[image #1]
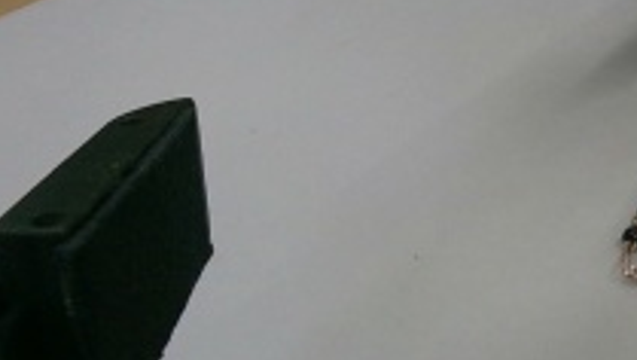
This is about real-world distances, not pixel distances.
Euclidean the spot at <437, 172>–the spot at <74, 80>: 21.9 centimetres
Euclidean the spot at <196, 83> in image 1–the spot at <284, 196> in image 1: 10.7 centimetres
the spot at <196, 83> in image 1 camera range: 35.1 centimetres
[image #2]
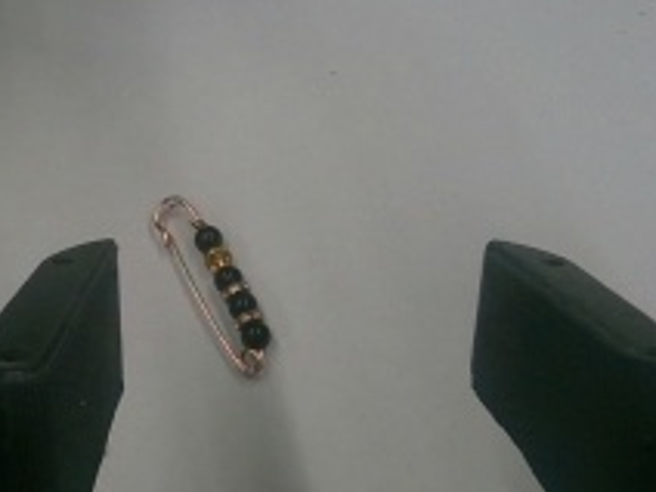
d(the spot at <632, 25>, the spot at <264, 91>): 12.8 centimetres
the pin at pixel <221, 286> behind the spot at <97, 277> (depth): 9.0 centimetres
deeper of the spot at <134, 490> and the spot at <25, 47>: the spot at <25, 47>
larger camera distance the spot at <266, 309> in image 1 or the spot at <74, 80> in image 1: the spot at <74, 80> in image 1
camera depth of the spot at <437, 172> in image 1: 26.5 centimetres
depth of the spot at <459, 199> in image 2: 20.1 centimetres
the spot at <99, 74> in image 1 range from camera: 37.7 centimetres
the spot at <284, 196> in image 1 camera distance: 27.3 centimetres
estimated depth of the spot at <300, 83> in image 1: 33.2 centimetres
